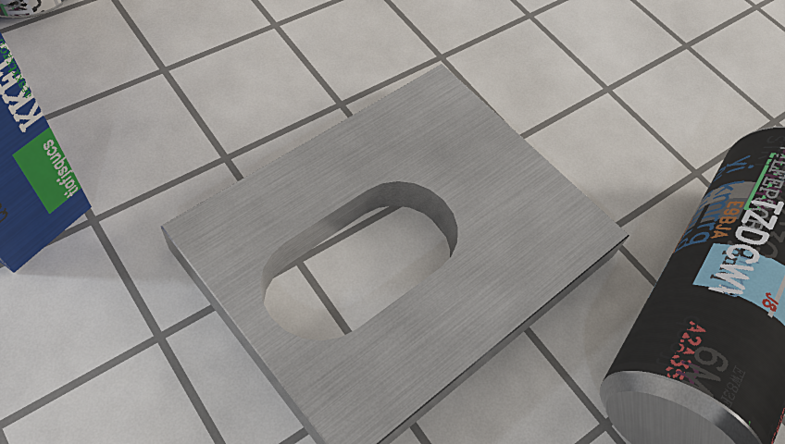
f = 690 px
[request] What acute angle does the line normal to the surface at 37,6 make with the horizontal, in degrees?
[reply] 0
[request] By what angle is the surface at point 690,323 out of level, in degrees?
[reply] 35
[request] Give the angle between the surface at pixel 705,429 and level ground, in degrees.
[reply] 90
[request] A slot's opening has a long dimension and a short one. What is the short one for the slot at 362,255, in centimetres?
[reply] 4.3
